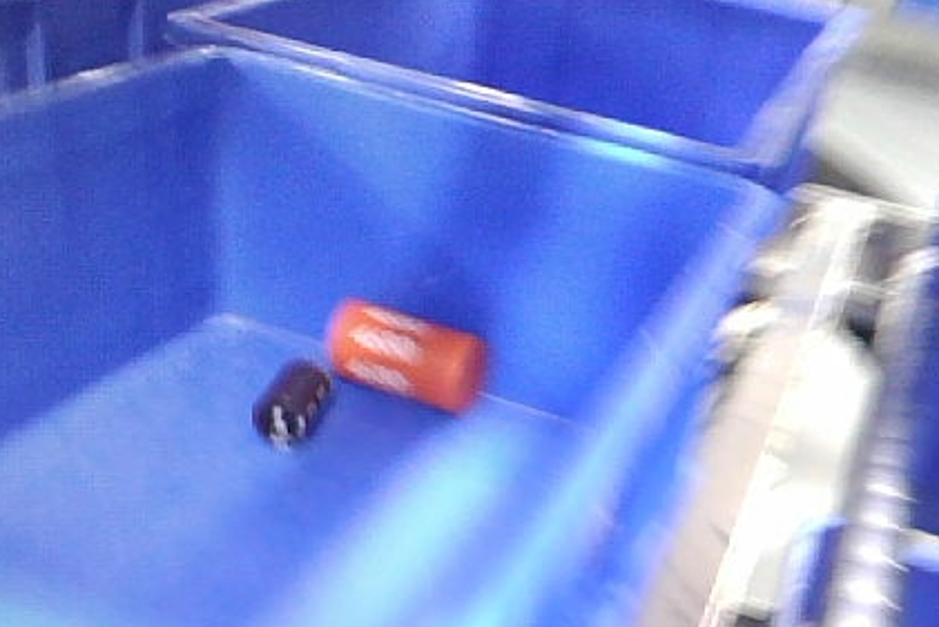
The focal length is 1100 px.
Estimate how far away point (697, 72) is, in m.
0.926
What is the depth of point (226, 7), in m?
0.649
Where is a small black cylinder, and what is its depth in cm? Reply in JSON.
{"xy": [295, 398], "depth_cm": 56.7}
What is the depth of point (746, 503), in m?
0.560
